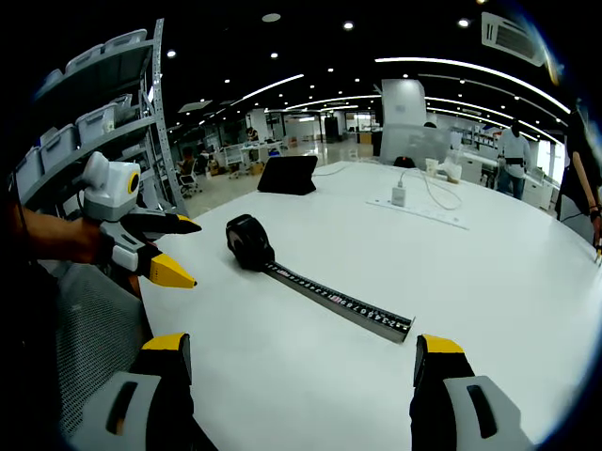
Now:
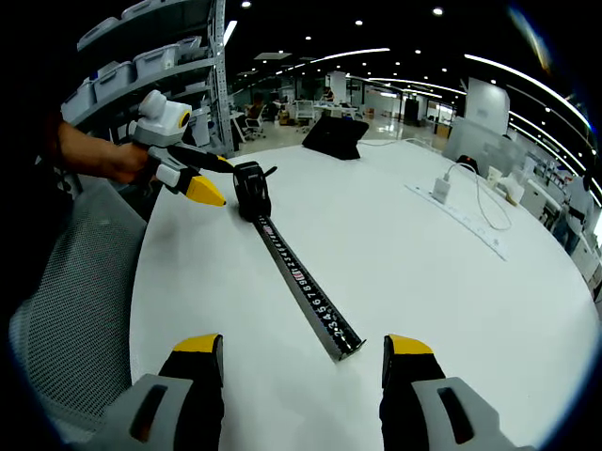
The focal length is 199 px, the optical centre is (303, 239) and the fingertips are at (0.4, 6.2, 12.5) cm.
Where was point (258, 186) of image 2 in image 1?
[262, 236]
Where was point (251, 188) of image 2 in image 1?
[256, 240]
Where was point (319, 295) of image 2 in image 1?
[362, 306]
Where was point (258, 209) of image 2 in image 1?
[262, 258]
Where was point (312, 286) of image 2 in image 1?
[352, 301]
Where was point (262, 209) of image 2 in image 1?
[266, 256]
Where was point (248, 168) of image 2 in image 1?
[246, 222]
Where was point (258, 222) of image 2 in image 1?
[268, 269]
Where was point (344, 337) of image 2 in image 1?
[398, 324]
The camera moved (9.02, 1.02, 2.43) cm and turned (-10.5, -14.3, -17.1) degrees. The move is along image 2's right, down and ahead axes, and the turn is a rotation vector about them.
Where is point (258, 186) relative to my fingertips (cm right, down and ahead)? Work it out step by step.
Same point in image 1: (262, 236)
Lens distortion: small
With the camera's turn undone = (262, 236) rotated by (10.5, 14.3, 17.1) degrees = (319, 195)
Disparity in x = 319 - 258 = 61 px
Pixels from centre = 319 - 303 = 16 px
Depth = (focal length × move right - pixels from centre × move ahead) / disparity = (199 × 9.02 - 16 × 2.43) / 61 = (1794.98 - 38.88) / 61 = 1756.1 / 61 = 28.8 cm
Right of the camera ≈ -6.9 cm
Down from the camera ≈ -8.0 cm
Offset = (right, down, depth) - fingertips = (-6.9, -8.0, 28.8) - (0.4, 6.2, 12.5) = (-7.3, -14.2, 16.3) cm
Between the fingers? no
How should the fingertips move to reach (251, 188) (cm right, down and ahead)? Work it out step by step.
Same point in image 1: (256, 240)
Lens distortion: small
With the camera's turn undone = (256, 240) rotated by (10.5, 14.3, 17.1) degrees = (313, 197)
Disparity in x = 313 - 251 = 62 px
Pixels from centre = 313 - 303 = 10 px
Depth = (focal length × move right - pixels from centre × move ahead) / disparity = (199 × 9.02 - 10 × 2.43) / 62 = (1794.98 - 24.3) / 62 = 1770.68 / 62 = 28.6 cm
Right of the camera ≈ -7.8 cm
Down from the camera ≈ -7.7 cm
Offset = (right, down, depth) - fingertips = (-7.8, -7.7, 28.6) - (0.4, 6.2, 12.5) = (-8.2, -13.9, 16.1) cm
Between the fingers? no
